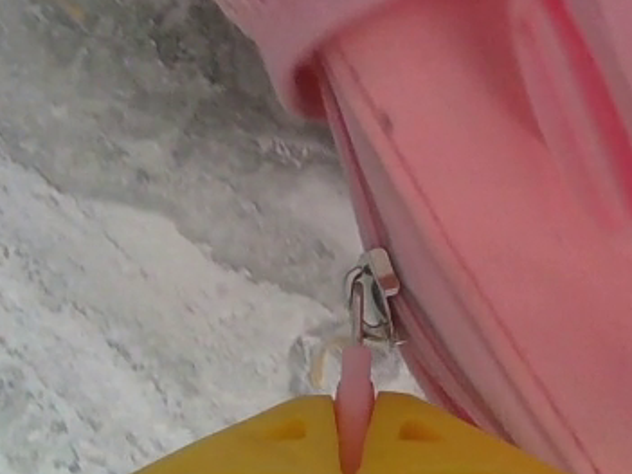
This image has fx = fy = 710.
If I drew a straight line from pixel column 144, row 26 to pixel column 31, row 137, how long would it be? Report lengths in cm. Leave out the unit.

3.5

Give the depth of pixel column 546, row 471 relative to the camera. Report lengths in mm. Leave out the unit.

73

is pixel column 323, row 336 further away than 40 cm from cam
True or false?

false

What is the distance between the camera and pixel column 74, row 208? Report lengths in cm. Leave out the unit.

15.9

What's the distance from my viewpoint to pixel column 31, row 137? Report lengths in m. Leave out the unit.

0.154

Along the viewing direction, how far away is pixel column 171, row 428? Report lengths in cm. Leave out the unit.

17.0

